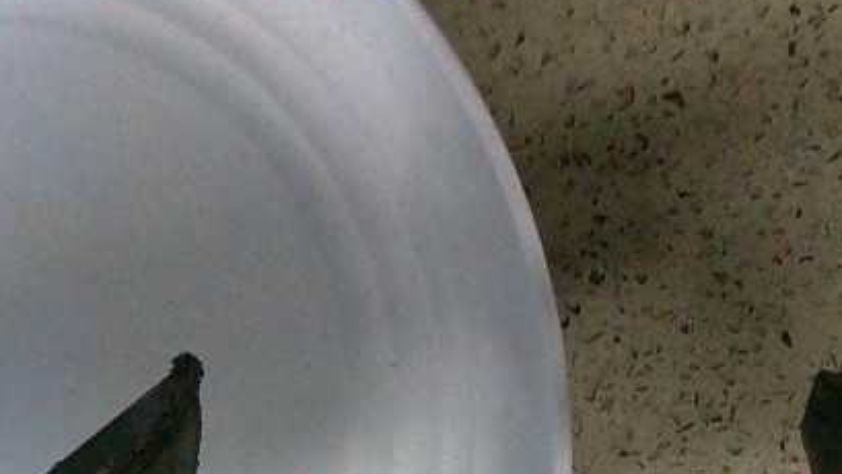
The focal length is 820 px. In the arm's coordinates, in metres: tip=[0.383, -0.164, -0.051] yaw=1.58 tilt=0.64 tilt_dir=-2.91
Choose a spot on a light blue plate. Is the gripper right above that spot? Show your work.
Light blue plate: at (118, 242)
Going straight down, the gripper lands at: (503, 377)
Offset right in the picture ≈ -0.072 m
Offset up in the picture ≈ 0.022 m
Picture right, in the arm's axes = (cos(yaw), sin(yaw)) = (cos(1.58), sin(1.58)) = (-0.009, 1.000)
Picture up, in the arm's axes = (-sin(yaw), cos(yaw)) = (-1.000, -0.009)
Move = offset right × picture right + offset up × picture up = -0.072 × (-0.009, 1.000) + 0.022 × (-1.000, -0.009) = (-0.021, -0.072) m
Goal = tip + move = (0.383, -0.164) + (-0.021, -0.072) = (0.362, -0.236) m
Length of the move = √((-0.021)² + (-0.072)²) = 0.075 m
Lined up (within 0.02 m)? 0.075 ≥ 0.02, so no
